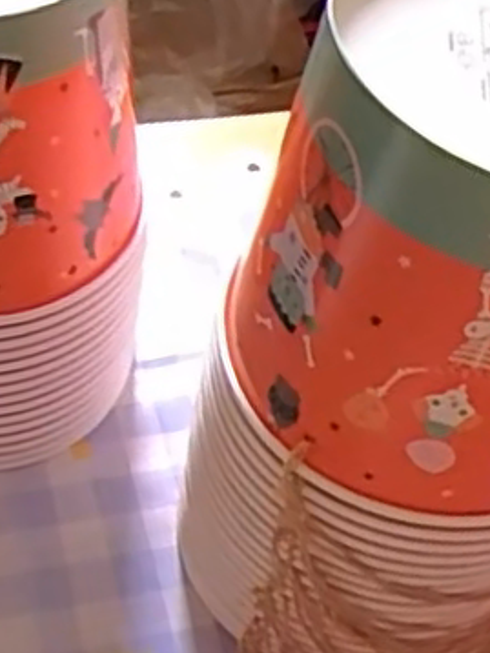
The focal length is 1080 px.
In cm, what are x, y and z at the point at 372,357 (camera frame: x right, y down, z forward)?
(3.8, 0.9, 32.5)

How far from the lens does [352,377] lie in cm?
33.3

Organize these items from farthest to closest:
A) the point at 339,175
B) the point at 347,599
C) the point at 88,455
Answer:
1. the point at 88,455
2. the point at 347,599
3. the point at 339,175

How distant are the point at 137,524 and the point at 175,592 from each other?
4.0 centimetres

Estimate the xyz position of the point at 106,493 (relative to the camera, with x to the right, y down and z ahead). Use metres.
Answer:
(-0.068, 0.082, 0.525)

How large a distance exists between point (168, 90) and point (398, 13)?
62.3cm

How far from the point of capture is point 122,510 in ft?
1.709

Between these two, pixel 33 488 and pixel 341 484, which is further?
pixel 33 488

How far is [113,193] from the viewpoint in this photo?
448 mm

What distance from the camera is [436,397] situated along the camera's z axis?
0.324 m

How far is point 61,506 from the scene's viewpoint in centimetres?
51.6

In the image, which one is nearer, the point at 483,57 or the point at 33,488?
the point at 483,57

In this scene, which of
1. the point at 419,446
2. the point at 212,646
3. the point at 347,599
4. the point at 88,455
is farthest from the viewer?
the point at 88,455

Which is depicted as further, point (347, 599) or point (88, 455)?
point (88, 455)

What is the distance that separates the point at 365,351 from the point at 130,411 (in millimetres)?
253

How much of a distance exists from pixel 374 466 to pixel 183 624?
179 millimetres

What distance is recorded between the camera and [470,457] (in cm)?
34.0

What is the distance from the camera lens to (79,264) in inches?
17.71

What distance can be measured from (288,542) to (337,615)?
45mm

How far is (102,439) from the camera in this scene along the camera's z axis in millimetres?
545

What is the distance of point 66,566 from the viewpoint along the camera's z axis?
0.498 metres

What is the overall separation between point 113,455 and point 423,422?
24.1cm

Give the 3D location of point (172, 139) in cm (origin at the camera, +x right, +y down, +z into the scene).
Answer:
(-4.6, -11.9, 69.0)
